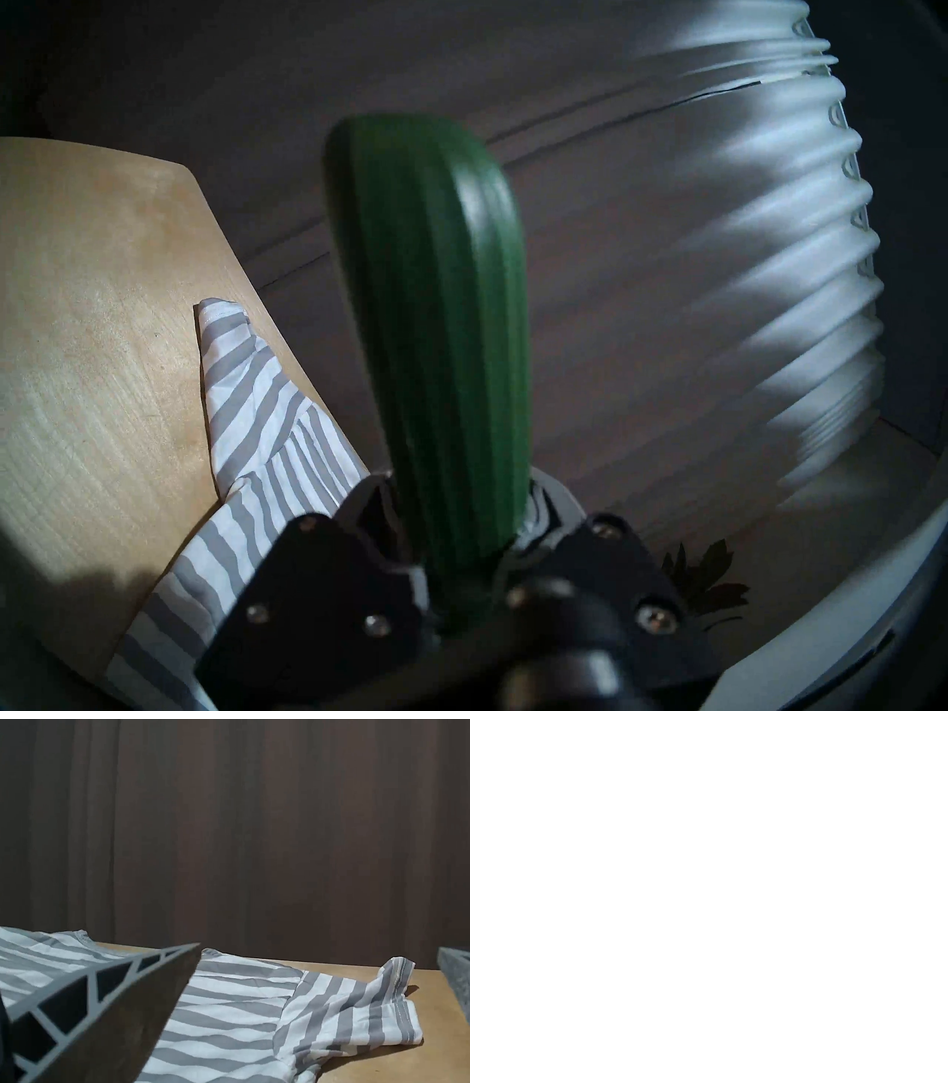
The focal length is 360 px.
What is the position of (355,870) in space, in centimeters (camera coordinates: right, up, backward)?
(35.3, 8.5, -103.1)

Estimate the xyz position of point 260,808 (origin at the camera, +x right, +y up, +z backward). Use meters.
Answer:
(0.067, 0.279, -1.087)

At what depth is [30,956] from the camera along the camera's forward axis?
0.510 metres

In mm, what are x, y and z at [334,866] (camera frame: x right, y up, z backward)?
(289, 98, -1052)

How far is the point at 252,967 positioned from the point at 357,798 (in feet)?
2.366

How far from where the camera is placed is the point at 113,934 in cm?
128.3

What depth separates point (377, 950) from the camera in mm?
1062

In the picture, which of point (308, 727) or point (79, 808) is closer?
point (308, 727)

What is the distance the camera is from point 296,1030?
330mm

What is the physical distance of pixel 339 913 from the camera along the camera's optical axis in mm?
1078

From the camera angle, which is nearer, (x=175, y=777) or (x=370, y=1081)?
(x=370, y=1081)

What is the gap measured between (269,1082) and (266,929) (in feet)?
2.945

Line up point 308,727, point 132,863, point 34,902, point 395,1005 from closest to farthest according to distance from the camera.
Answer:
point 395,1005, point 308,727, point 132,863, point 34,902

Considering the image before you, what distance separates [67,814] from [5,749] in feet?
1.240

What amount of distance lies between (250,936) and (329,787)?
0.530m

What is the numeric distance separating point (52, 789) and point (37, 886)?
1.116ft

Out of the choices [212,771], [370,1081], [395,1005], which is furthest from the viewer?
[212,771]

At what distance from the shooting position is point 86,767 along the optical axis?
3.889 ft

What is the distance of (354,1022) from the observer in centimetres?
33.2

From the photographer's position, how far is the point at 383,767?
93.5 centimetres

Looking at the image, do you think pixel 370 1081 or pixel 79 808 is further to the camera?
pixel 79 808

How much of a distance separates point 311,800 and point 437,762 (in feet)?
1.278

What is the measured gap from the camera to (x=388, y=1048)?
12.21 inches
